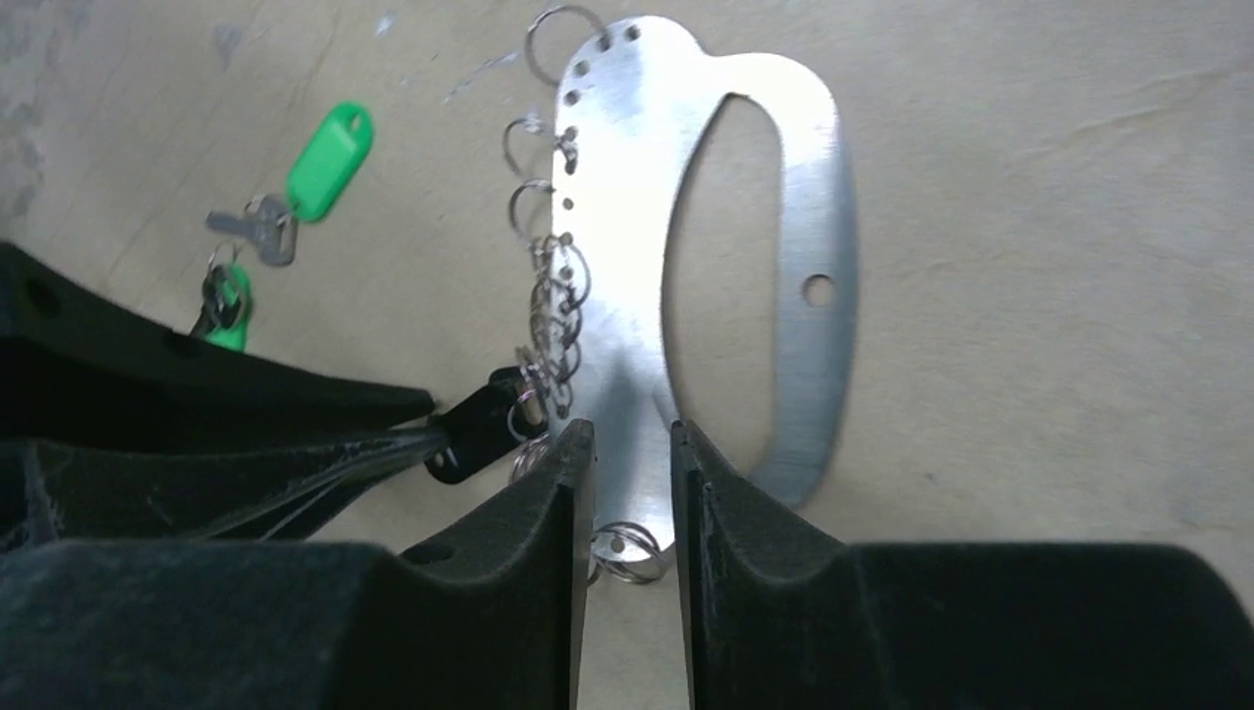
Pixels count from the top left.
<question>So how long's the green tag at 337,148?</question>
<answer>Roughly 0.047 m.</answer>
